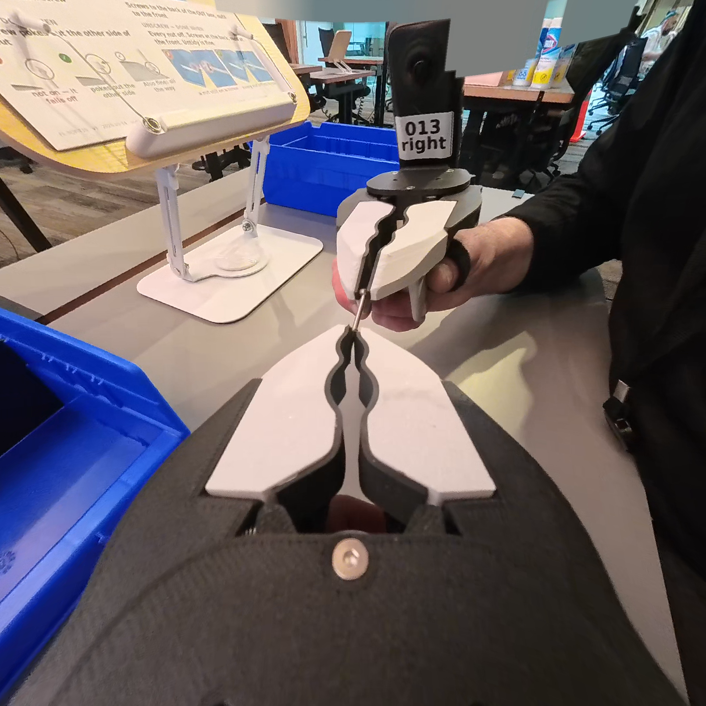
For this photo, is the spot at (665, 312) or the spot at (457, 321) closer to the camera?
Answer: the spot at (665, 312)
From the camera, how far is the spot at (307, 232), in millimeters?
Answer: 497 mm
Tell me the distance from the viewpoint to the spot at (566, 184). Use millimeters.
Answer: 336 mm
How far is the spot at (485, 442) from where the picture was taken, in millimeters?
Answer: 74 mm
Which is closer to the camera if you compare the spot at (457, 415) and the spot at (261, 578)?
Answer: the spot at (261, 578)
